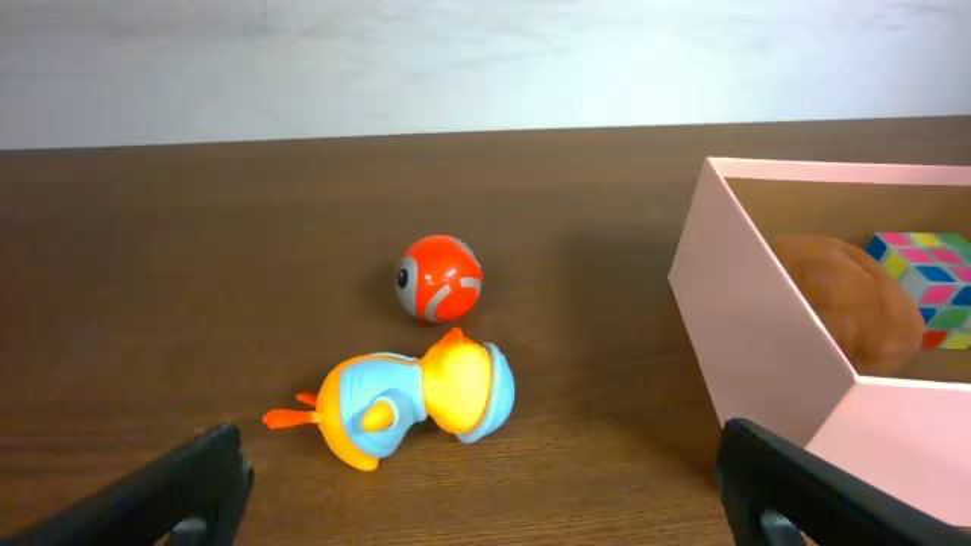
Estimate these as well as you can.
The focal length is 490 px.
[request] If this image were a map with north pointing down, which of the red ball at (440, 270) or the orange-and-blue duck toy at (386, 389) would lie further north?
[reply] the orange-and-blue duck toy
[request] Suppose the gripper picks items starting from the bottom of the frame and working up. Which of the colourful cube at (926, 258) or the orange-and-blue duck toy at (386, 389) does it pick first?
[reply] the orange-and-blue duck toy
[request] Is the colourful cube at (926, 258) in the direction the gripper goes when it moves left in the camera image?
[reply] no
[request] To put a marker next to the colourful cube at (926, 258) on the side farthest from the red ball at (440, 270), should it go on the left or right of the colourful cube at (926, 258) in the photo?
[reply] right
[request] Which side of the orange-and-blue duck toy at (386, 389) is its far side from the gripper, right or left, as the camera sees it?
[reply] left
